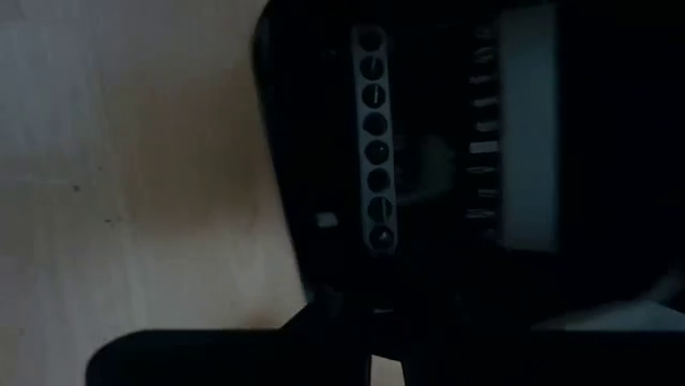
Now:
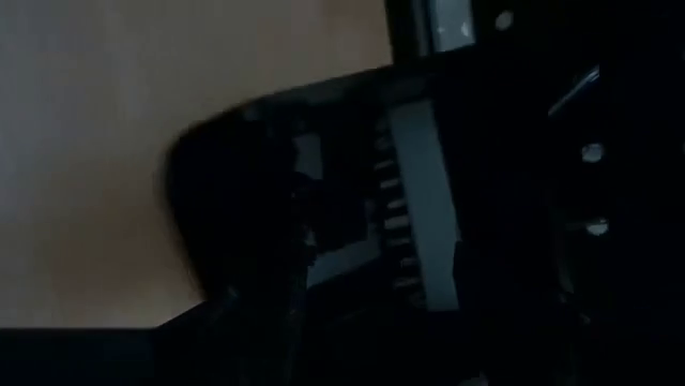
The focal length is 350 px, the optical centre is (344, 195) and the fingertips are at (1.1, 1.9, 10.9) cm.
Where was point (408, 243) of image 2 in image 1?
[491, 173]
